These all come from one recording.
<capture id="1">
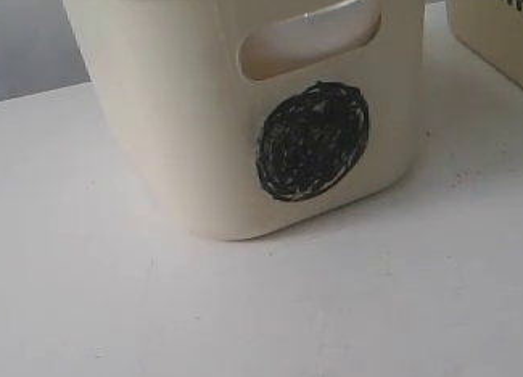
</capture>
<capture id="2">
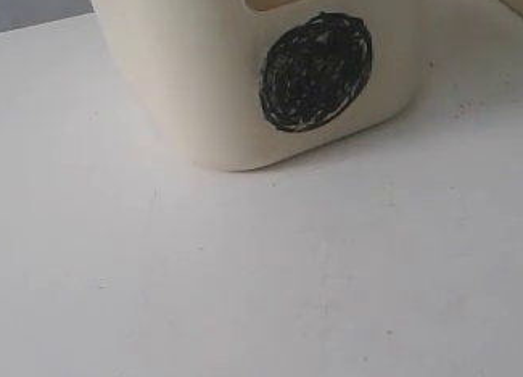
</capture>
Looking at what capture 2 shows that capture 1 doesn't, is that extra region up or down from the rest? down
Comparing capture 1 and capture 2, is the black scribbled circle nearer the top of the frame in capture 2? yes
